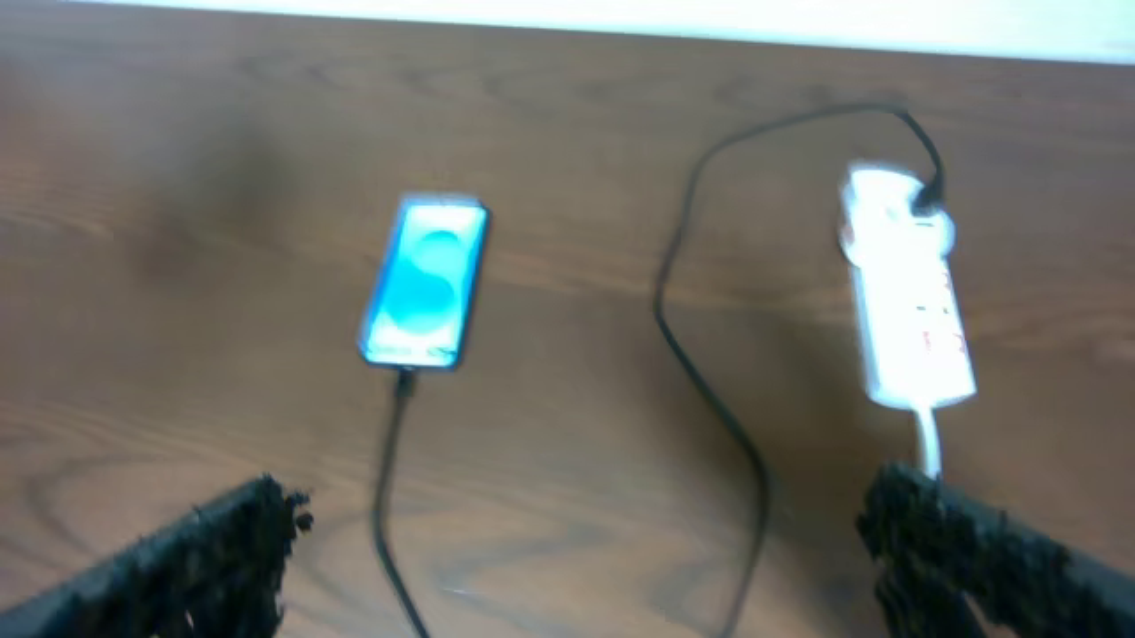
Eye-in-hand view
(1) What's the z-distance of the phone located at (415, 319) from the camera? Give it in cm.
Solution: 44.7 cm
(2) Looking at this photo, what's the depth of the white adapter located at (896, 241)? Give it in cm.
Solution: 41.5 cm
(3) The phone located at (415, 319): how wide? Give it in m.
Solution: 0.081 m
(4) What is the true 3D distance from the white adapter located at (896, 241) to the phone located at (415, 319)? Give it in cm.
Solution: 36.2 cm
